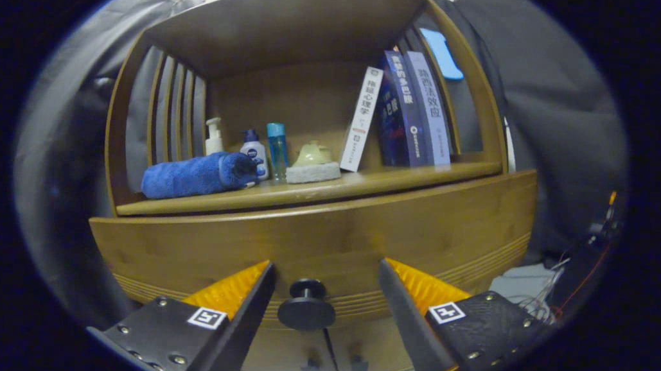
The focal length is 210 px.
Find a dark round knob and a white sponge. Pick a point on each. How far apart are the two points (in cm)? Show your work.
Dark round knob: pixel (305, 312), depth ~ 11.5 cm
White sponge: pixel (317, 172), depth ~ 26.7 cm
Gap across the image ~ 11.5 cm
Depth gap = 26.7 - 11.5 = 15.2 cm
Total distance = sqrt(gap across the image**2 + depth gap**2) = sqrt(11.5**2 + 15.2**2) = 19.1 cm
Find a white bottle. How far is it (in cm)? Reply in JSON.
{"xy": [254, 148], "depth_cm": 46.5}
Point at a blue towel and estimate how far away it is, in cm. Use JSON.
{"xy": [220, 172], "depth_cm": 25.6}
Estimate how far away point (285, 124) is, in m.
0.535
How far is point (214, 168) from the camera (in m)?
0.254
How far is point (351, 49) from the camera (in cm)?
45.2
